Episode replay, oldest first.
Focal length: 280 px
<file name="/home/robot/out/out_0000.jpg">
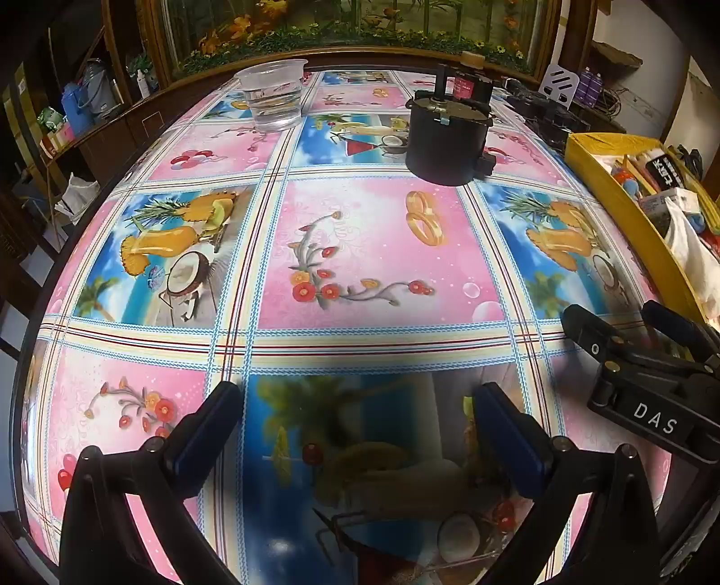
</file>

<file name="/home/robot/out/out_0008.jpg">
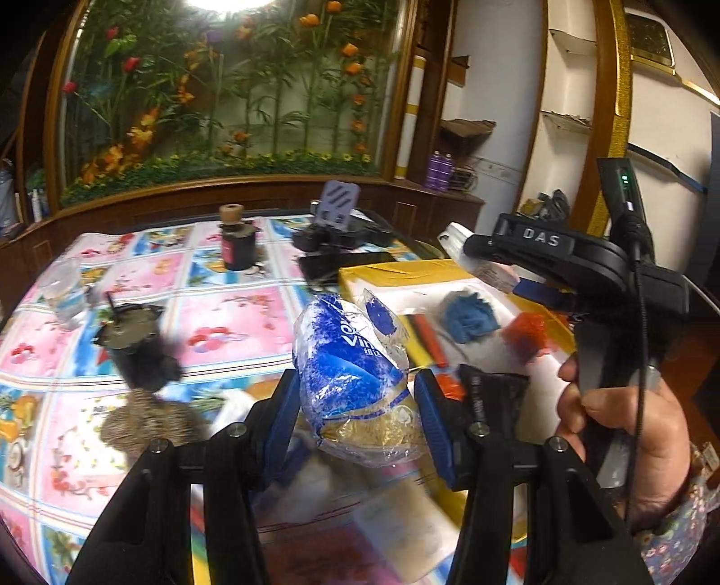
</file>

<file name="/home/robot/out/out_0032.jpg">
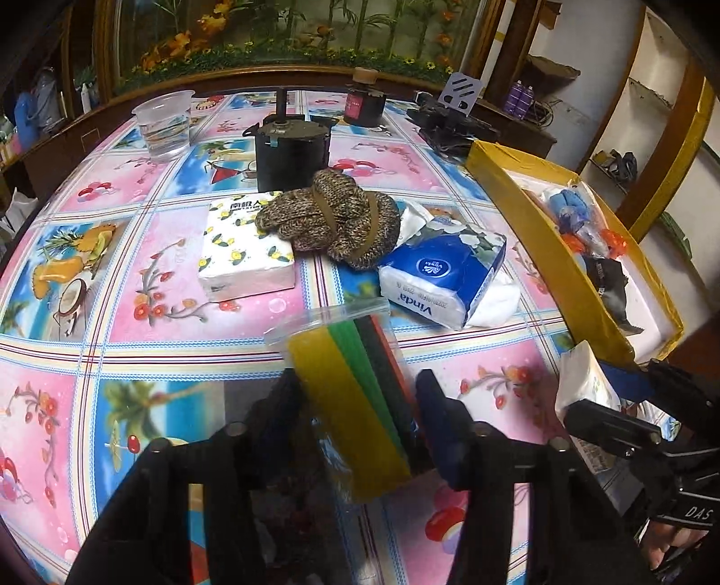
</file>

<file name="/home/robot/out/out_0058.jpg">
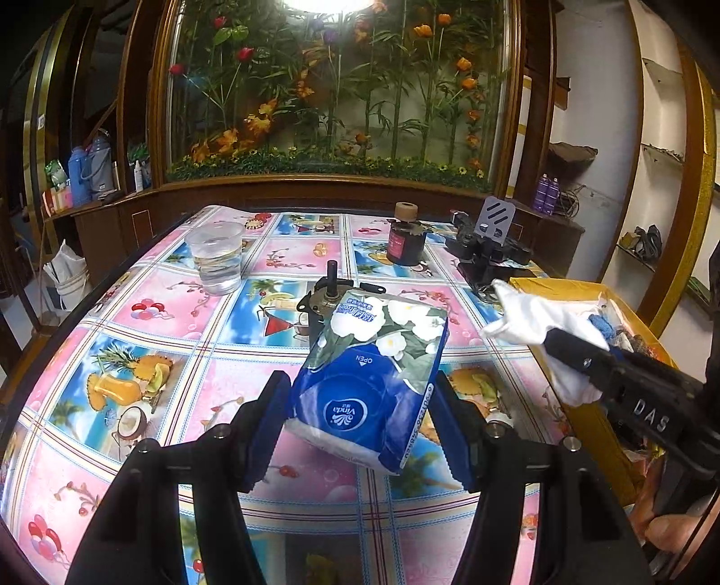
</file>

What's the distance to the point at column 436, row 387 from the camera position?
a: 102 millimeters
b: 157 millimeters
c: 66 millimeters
a
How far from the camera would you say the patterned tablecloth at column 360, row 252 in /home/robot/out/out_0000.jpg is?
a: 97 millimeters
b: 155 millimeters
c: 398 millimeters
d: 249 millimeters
b
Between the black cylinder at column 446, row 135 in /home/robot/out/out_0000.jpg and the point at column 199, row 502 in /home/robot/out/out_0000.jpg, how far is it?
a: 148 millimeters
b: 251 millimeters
b
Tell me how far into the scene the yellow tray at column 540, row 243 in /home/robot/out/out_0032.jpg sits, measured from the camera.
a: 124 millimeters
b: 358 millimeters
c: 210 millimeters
c
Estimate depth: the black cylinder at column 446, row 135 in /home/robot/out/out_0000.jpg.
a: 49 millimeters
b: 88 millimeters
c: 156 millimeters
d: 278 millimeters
c
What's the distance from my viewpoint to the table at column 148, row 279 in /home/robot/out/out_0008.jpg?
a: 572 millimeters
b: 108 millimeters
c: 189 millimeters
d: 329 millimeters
d
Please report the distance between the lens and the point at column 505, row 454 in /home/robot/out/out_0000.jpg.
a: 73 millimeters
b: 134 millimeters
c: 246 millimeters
a
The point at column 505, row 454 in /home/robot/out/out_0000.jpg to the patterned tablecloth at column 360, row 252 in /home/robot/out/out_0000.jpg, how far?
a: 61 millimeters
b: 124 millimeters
b
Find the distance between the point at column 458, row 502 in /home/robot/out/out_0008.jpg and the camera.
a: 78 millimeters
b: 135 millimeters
b
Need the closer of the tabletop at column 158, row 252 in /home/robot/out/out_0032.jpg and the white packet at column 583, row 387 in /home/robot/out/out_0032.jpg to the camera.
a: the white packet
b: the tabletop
a
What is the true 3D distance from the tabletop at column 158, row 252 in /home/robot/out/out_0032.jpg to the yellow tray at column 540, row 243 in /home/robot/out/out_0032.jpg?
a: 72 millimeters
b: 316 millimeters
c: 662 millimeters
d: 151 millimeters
b
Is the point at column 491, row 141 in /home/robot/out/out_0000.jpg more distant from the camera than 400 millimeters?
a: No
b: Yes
a
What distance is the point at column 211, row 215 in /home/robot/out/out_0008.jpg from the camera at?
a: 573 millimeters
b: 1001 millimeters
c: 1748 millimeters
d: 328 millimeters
a
